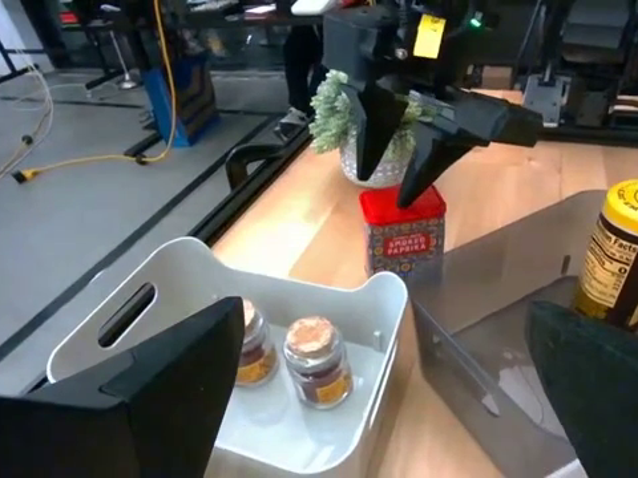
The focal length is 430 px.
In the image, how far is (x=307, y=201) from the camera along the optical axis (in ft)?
1.686

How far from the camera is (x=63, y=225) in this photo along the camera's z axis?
2.215 metres

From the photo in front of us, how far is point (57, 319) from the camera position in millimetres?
1665

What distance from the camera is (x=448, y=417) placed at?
0.282 m

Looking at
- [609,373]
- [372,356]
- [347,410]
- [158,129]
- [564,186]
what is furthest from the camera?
[158,129]

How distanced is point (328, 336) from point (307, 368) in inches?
0.93

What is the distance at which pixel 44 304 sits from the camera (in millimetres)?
1738

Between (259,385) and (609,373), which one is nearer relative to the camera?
(609,373)

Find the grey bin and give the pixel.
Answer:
[344,319]

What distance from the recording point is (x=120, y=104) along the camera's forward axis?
11.703 ft

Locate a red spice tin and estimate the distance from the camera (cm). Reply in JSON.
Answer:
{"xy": [404, 233], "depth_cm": 34.0}

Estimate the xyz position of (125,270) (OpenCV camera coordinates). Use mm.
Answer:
(-820, 134, 1855)

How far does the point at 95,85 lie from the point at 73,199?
6.069 ft

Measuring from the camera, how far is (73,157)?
2.862m

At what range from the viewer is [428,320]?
0.251 meters

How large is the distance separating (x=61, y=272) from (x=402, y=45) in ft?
6.651

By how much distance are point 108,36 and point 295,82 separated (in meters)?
2.215

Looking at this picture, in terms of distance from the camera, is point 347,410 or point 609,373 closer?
point 609,373

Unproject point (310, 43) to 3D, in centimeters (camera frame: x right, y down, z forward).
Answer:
(-4.3, -103.2, 227.5)

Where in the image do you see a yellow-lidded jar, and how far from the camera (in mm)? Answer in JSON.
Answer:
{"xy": [630, 252], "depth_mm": 261}
